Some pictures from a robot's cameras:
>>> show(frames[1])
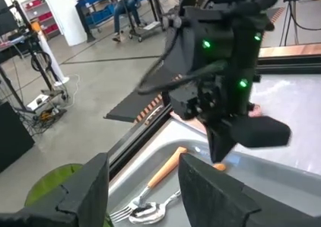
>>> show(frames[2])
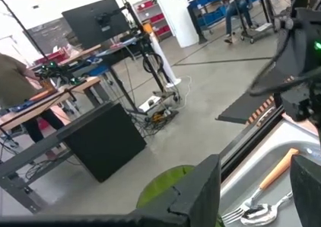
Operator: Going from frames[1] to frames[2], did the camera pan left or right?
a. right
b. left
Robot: b. left
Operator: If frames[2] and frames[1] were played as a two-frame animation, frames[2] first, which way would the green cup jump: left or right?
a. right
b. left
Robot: b. left
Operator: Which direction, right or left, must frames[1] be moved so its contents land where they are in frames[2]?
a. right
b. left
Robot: a. right
